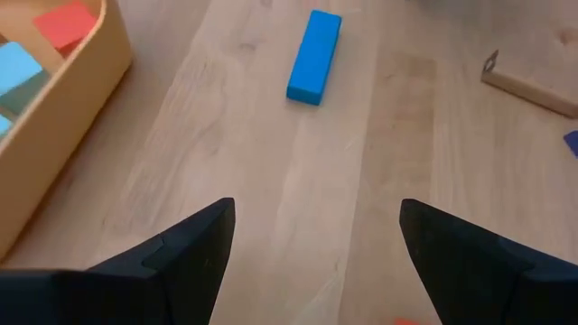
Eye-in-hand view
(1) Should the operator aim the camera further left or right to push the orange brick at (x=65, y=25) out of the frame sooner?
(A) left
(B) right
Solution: B
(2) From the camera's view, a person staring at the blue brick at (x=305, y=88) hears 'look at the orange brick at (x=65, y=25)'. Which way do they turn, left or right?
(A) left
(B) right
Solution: A
